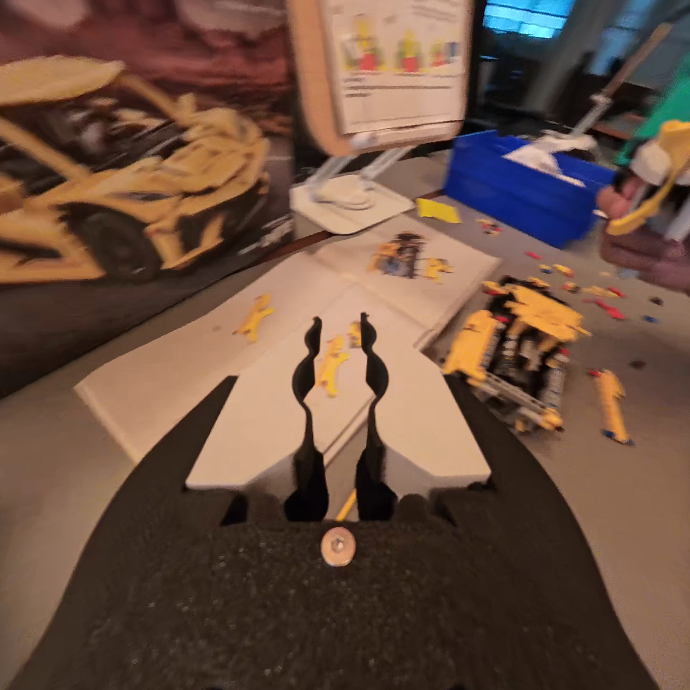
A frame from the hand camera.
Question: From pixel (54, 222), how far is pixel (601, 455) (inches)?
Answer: 18.7

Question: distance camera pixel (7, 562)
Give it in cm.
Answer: 16.3

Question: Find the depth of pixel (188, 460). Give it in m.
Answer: 0.068

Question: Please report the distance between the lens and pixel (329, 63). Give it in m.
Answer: 0.303

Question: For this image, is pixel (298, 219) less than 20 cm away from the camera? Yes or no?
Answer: no

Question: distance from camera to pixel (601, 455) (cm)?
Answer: 26.9

